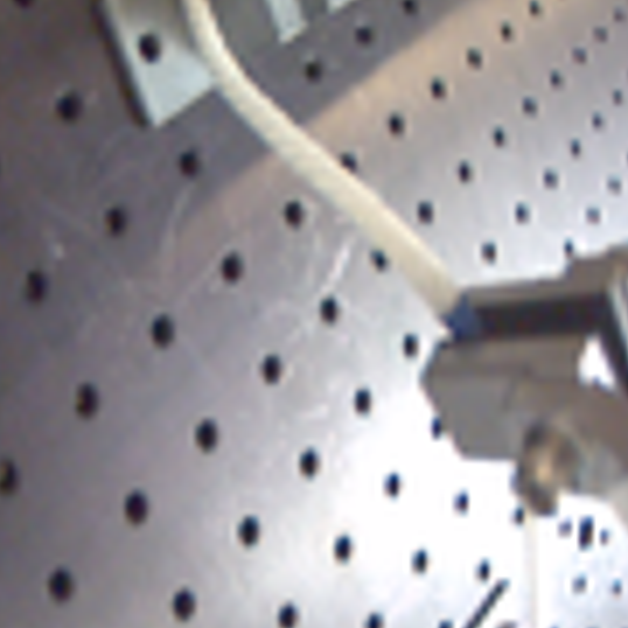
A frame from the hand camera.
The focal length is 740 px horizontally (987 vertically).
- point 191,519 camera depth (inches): 7.4
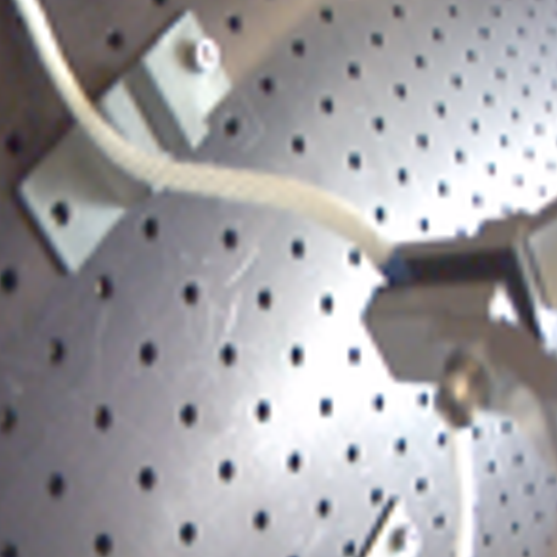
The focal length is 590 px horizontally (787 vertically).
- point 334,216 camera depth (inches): 5.2
